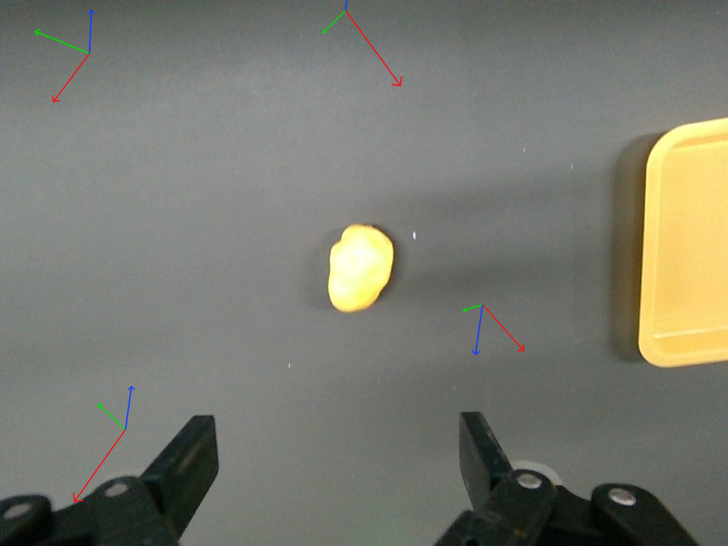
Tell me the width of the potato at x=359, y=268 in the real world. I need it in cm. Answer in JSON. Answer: {"value_cm": 6.6}
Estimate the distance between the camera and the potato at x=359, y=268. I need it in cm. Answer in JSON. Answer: {"value_cm": 44.4}
